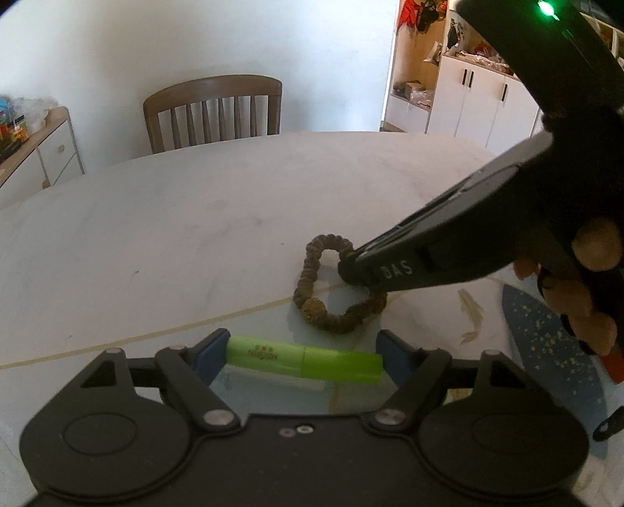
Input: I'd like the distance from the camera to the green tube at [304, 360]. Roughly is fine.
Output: Around 14 centimeters.
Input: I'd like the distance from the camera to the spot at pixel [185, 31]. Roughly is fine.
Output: Around 65 centimeters.
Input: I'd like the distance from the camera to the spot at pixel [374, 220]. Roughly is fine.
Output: Around 26 centimeters.
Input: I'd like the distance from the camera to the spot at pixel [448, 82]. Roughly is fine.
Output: Around 185 centimeters.
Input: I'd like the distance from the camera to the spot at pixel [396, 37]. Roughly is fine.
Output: Around 209 centimeters.
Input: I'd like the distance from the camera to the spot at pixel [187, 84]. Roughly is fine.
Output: Around 70 centimeters.
